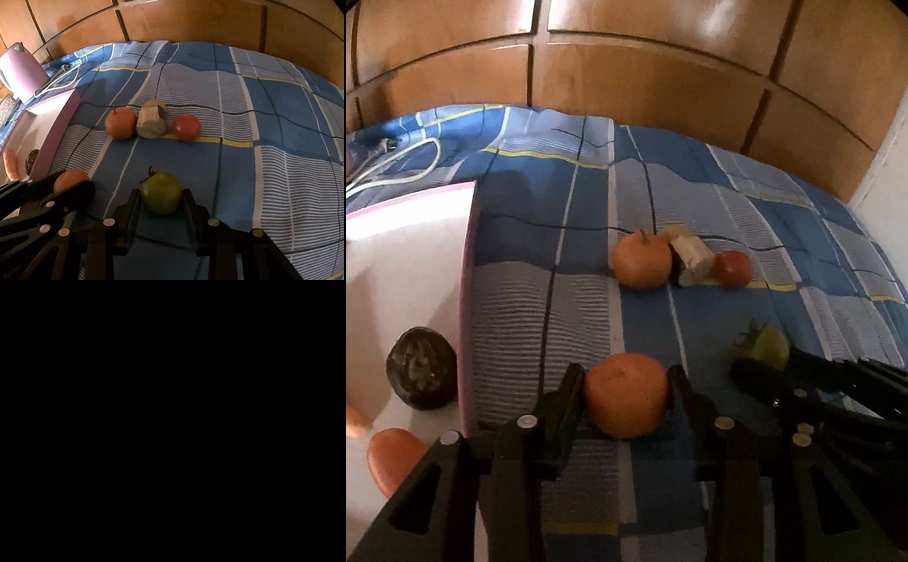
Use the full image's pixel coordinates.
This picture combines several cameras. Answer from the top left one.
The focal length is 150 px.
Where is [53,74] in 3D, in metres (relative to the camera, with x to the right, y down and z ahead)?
(-0.459, -0.273, 0.424)

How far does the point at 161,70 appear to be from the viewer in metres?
0.237

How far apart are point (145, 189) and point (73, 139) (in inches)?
5.73

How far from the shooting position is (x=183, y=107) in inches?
7.50

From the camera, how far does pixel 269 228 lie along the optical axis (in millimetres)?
92

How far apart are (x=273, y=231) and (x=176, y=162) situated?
115 mm

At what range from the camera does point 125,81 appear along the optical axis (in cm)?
26.6

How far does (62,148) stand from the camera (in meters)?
0.177

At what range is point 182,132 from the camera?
153 mm

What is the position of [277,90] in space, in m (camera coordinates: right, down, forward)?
(0.173, -0.084, 0.196)

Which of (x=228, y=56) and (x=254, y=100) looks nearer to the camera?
(x=254, y=100)

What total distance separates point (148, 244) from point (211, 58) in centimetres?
32.5

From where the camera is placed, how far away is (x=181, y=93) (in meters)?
0.209

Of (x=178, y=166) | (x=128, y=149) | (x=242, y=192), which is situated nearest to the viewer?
(x=242, y=192)

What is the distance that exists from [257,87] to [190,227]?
22.6 centimetres

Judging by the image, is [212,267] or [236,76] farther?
[236,76]

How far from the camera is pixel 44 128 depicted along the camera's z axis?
0.217 metres
